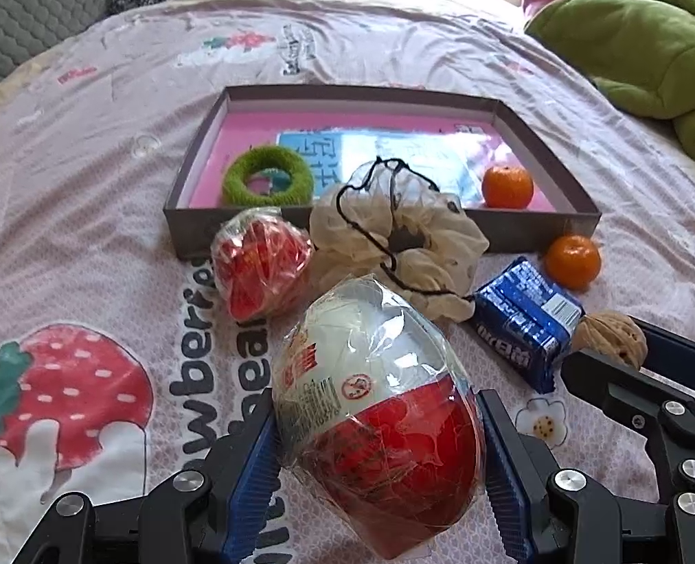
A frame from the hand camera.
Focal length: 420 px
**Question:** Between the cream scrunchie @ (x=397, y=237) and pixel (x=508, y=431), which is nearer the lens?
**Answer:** Pixel (x=508, y=431)

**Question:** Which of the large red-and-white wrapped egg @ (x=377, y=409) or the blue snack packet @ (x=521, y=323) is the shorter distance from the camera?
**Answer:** The large red-and-white wrapped egg

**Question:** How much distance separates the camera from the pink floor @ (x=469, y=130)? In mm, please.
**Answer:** Approximately 409 millimetres

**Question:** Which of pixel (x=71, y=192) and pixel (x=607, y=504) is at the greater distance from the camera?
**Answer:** Pixel (x=71, y=192)

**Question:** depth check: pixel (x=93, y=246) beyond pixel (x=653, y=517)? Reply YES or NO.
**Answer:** YES

